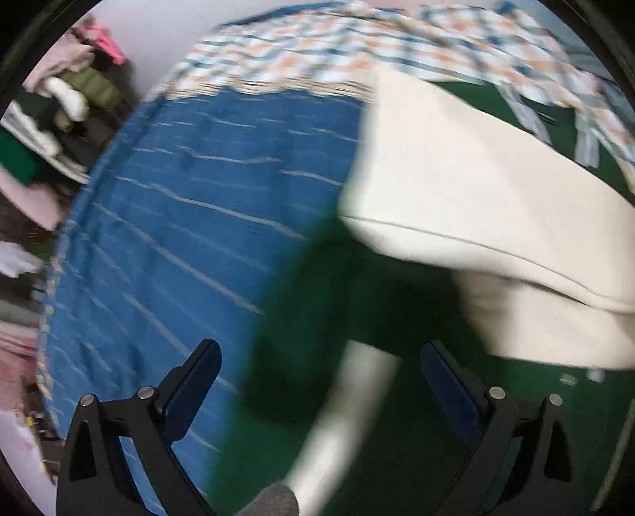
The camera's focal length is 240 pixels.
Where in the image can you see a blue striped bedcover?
(191, 222)
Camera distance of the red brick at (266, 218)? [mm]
There isn't a red brick in this view.
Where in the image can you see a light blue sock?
There isn't a light blue sock in this view.
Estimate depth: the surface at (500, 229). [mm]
141 mm
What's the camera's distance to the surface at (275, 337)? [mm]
158 mm
